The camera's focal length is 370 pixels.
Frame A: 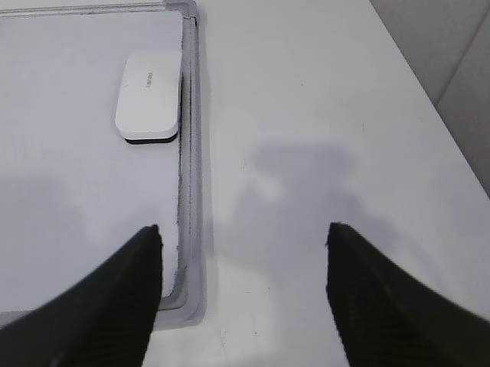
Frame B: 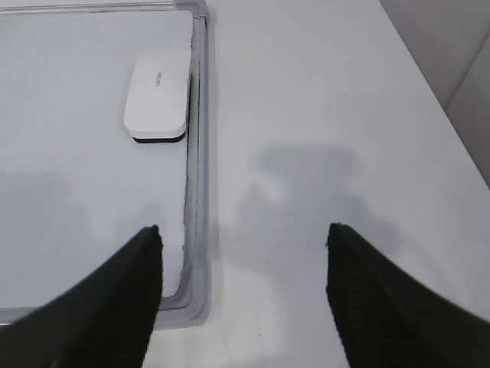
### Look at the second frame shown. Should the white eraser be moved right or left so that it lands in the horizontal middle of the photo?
right

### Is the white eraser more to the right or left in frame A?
left

